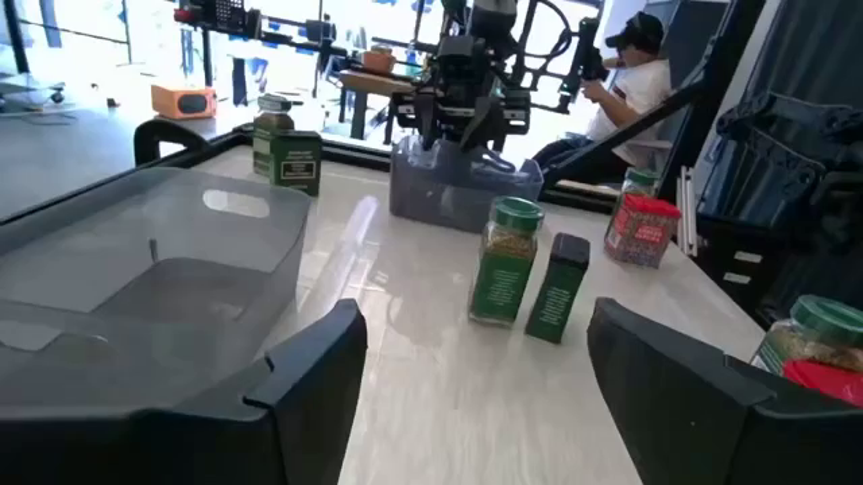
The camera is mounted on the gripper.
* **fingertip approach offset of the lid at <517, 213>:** 26.6 centimeters
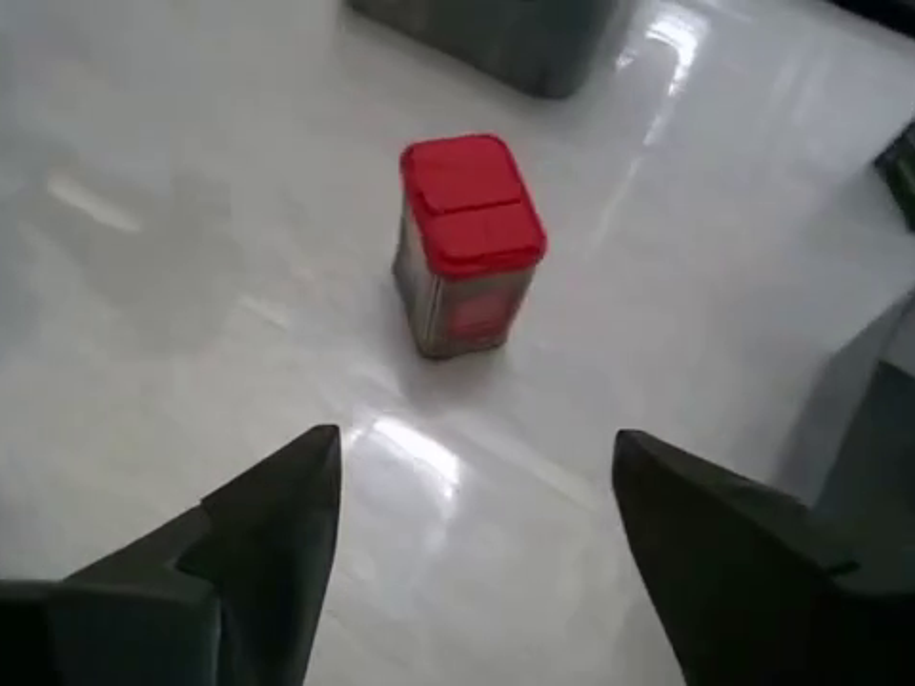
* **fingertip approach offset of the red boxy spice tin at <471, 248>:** 13.7 centimeters
